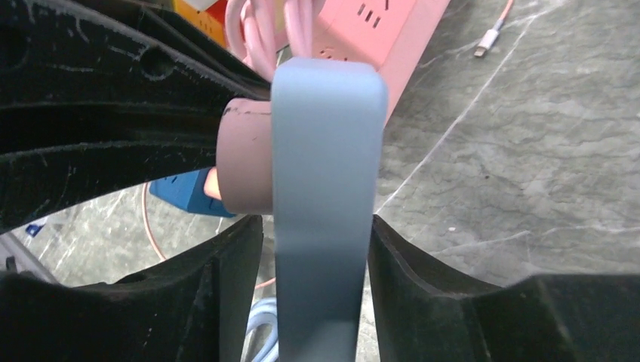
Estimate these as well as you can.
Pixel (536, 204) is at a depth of 21 centimetres.
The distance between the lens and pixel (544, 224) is 21 centimetres.
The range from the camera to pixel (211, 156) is 11 centimetres.
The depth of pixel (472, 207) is 23 centimetres.
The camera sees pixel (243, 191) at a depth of 9 centimetres.
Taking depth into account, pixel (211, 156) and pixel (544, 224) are 20 centimetres apart.
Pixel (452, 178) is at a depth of 24 centimetres.
